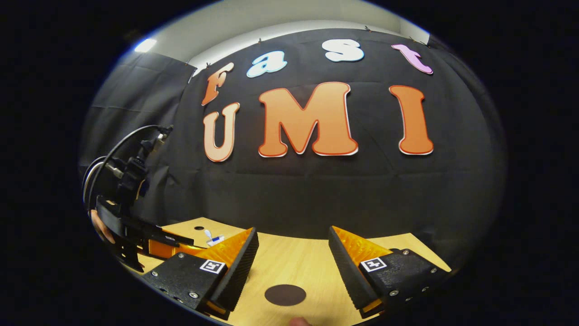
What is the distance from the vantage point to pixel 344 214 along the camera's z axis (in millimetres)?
439

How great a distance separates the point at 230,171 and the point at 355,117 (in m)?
0.56

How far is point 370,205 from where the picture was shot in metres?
0.41

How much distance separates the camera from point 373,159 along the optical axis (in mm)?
394

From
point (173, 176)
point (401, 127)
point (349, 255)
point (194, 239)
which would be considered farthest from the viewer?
point (173, 176)

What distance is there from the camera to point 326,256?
0.36 metres

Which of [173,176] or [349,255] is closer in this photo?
[349,255]

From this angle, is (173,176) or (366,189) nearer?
(366,189)

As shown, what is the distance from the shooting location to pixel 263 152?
1.751 feet

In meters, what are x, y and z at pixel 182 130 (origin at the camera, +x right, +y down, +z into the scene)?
(-0.707, -0.268, 0.724)

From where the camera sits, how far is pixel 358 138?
408 mm

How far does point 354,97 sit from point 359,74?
12.4cm

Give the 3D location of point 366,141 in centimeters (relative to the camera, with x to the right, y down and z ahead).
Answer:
(23.3, -8.7, 39.8)

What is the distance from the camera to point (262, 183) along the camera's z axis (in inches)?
21.48

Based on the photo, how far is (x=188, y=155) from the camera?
70.1 cm

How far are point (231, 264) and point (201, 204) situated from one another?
31.84 inches

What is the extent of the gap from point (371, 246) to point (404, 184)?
0.40 meters

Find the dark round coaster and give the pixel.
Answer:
(285,294)
